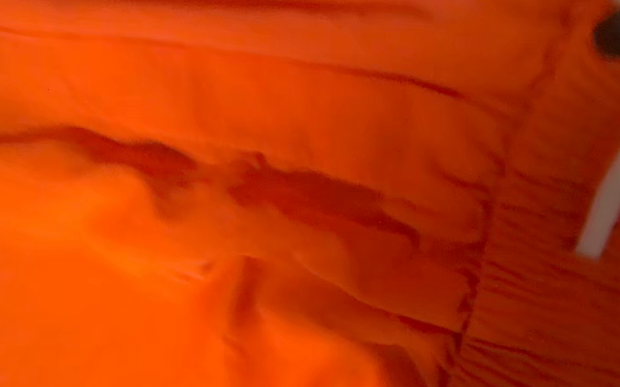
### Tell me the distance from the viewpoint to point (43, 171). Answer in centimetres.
12.6 centimetres

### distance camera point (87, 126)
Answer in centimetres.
13.6 centimetres

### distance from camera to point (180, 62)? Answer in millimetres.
132 millimetres

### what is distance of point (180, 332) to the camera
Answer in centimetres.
13.8 centimetres

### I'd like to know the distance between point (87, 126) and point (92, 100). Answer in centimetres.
0.8 centimetres

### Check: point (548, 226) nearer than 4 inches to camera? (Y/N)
N

